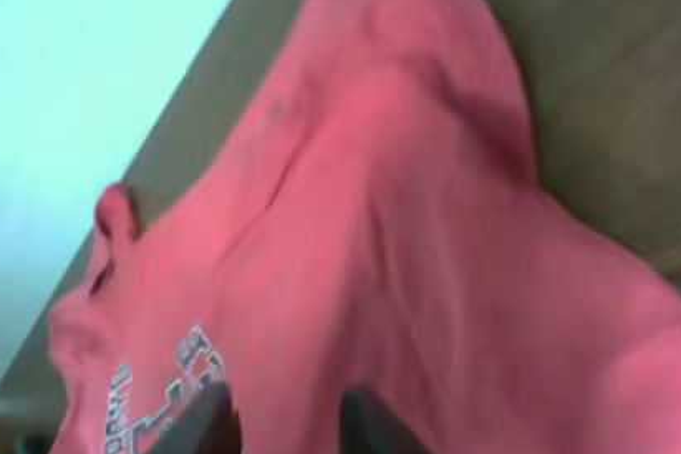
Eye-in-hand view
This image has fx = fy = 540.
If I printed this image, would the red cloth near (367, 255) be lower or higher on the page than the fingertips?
Higher

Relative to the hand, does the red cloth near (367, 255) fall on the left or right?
Right

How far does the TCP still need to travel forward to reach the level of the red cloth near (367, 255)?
7 in

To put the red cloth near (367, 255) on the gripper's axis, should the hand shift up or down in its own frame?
Down

